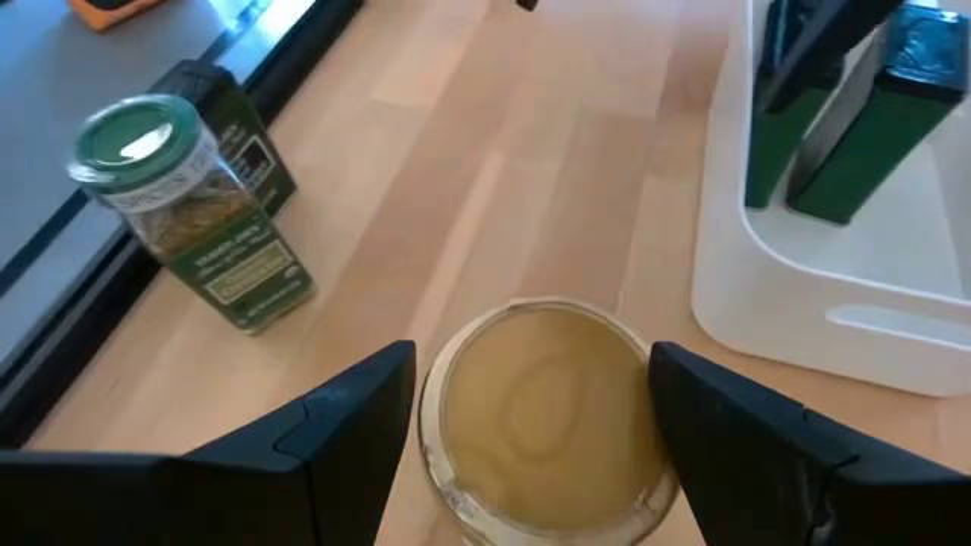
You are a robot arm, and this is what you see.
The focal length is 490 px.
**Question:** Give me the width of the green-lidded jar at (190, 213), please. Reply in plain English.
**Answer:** Around 0.041 metres across.

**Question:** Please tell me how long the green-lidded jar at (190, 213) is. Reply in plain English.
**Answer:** I'd say 0.111 metres.

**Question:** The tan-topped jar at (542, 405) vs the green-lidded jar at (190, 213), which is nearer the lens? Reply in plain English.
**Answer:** I'd say the tan-topped jar.

